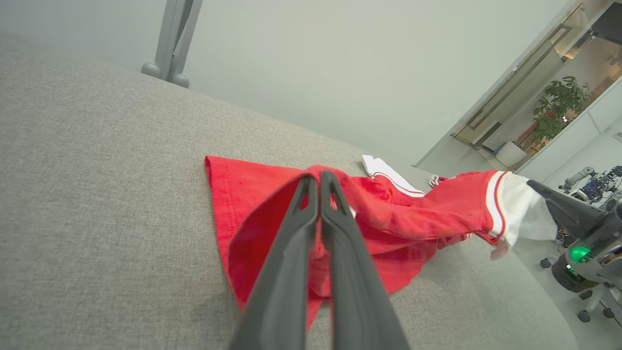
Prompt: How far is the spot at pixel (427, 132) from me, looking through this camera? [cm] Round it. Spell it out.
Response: Ninety-one centimetres

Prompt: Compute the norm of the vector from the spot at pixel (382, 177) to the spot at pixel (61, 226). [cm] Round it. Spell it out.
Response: Thirty-six centimetres

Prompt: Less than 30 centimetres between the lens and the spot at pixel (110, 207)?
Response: Yes

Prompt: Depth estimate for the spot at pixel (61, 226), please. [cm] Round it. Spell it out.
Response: Fifteen centimetres

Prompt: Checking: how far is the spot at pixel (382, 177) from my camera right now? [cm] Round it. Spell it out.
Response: Thirty-eight centimetres

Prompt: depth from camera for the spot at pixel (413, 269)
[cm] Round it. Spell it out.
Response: Twenty-nine centimetres

